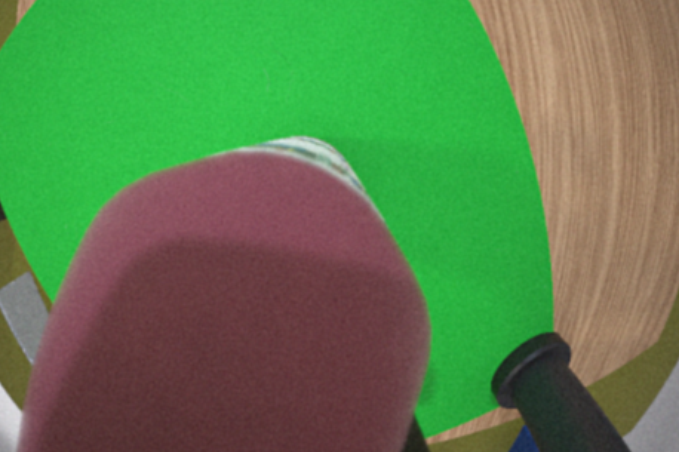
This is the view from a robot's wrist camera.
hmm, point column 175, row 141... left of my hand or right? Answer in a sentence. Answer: The side of the gripper that point column 175, row 141 is on is the left.
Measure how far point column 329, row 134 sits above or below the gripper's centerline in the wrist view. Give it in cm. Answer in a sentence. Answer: In the wrist camera image, the vertical offset of point column 329, row 134 from the gripper's pointing line is 5.7 centimetres up.
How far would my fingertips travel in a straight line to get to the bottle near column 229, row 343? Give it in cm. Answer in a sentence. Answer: The separation between the fingertips and the bottle near column 229, row 343 measures 9.4 centimetres.
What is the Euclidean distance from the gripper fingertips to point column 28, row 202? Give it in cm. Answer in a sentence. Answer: The distance from the fingertips to point column 28, row 202 is 27.1 centimetres.
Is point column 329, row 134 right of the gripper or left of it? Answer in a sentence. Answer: Measured against the claw, point column 329, row 134 lies right.
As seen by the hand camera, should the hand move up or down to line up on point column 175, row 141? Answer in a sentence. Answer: To aim directly at point column 175, row 141, the end effector must shift, in its own camera frame, up.
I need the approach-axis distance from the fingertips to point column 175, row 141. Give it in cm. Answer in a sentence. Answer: For the fingertips to be even with point column 175, row 141, the arm must advance 8.5 centimetres.
